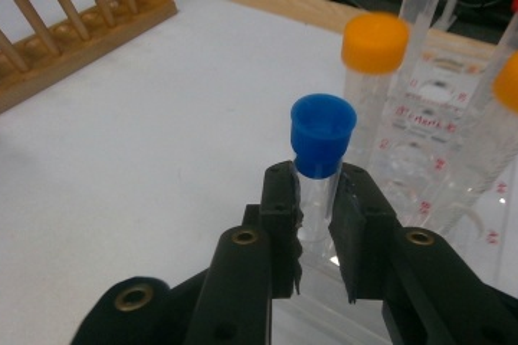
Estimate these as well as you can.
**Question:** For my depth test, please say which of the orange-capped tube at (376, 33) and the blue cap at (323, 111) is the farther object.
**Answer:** the orange-capped tube

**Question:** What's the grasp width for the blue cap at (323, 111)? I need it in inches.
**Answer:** 0.5 inches

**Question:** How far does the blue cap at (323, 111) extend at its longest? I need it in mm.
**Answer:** 19 millimetres

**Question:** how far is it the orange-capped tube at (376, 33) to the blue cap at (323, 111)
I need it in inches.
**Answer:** 1.9 inches

